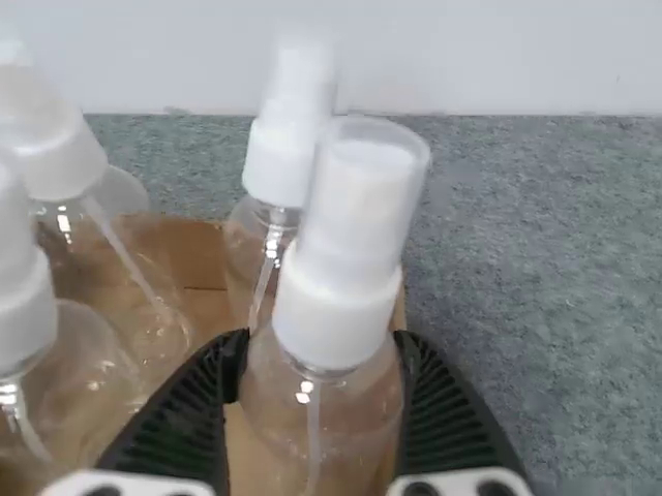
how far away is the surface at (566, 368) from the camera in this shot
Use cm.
24.3 centimetres
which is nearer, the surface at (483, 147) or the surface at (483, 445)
the surface at (483, 445)
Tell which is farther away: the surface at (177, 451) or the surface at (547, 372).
the surface at (547, 372)
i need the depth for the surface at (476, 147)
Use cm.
35.7 centimetres
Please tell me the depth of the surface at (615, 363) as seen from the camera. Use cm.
24.6 centimetres
